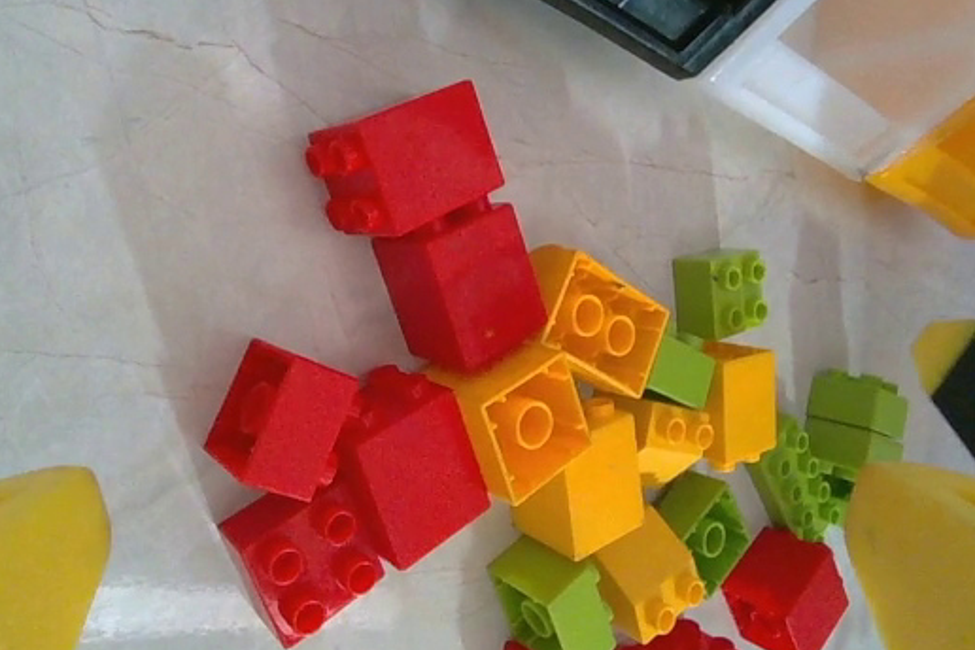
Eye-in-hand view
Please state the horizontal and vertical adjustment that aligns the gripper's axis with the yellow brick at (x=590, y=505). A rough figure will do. Right: 1 inch and down: 4 inches.
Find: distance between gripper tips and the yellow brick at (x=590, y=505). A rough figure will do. Roughly 6 inches.
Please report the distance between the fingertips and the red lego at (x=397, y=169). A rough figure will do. Roughly 4 inches.
